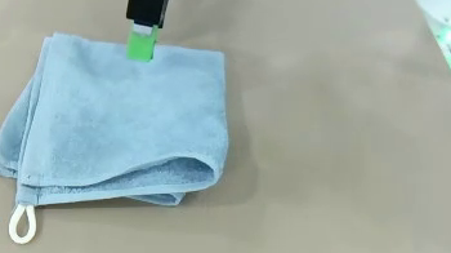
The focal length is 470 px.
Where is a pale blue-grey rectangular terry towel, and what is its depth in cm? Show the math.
Position in the image: (103, 124)
Opposite edges: (7, 119), (224, 119)
Apparent size = 224 - 7 = 217 px
Real size ≈ 19.8 cm
Depth = focal length * real size / apparent size = 470 * 19.8 / 217 = 42.9 cm
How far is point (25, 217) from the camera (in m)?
0.368
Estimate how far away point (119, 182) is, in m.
0.378
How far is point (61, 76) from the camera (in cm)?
43.7
